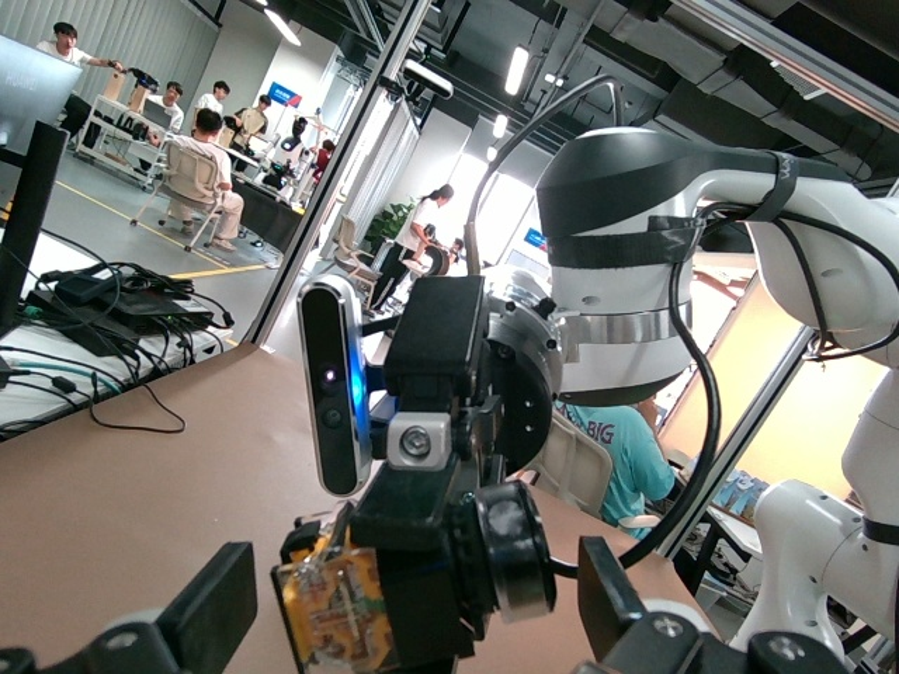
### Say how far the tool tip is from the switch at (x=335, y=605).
4.3 cm

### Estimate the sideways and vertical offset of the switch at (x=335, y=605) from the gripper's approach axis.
left: 3.0 cm, down: 2.7 cm

